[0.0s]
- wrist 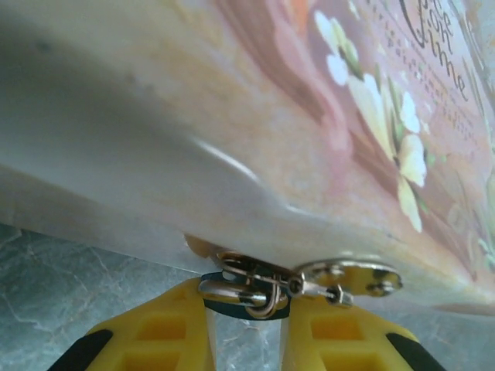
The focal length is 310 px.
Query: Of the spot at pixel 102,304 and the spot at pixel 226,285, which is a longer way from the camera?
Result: spot at pixel 102,304
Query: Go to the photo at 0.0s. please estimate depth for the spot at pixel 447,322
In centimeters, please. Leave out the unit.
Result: 34.1
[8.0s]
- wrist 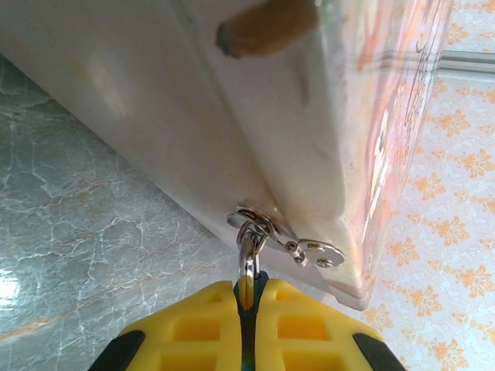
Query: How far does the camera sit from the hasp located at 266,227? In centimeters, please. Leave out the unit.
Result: 9.3
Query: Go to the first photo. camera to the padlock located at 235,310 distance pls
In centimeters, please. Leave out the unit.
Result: 7.8
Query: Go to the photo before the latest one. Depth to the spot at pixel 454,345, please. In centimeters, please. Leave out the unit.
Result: 34.9
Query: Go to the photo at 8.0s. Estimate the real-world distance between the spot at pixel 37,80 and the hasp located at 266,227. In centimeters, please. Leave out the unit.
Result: 8.3
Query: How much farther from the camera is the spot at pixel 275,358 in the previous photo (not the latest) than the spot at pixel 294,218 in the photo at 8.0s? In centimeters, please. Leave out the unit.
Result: 9.8
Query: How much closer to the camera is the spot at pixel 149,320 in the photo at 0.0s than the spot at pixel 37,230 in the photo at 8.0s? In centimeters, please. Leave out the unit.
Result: 4.1
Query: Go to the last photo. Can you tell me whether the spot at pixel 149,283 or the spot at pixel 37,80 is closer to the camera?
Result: spot at pixel 37,80
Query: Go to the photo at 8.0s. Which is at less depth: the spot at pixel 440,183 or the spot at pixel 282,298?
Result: spot at pixel 282,298
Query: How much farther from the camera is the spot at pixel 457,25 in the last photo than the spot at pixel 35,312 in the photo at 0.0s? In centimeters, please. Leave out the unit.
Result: 45.6
